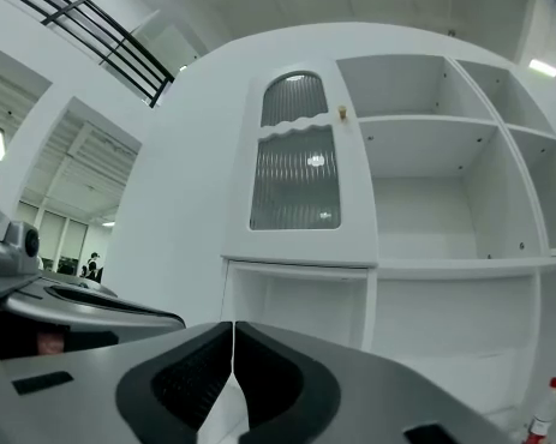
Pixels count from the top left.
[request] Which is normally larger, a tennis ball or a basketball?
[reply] A basketball
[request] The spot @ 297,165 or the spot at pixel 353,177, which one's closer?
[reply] spot at pixel 353,177
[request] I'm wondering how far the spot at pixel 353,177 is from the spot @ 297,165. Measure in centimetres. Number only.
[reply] 11.9
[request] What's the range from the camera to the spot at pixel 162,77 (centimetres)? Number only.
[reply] 173.3
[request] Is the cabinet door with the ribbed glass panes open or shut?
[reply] The cabinet door with the ribbed glass is shut.
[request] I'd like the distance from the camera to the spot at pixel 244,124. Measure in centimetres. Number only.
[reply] 48.4
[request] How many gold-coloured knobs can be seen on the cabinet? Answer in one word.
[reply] One
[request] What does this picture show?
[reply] It shows a white cabinet with open shelves and a ribbed-glass door, seen from behind a gripper in a bright white room.
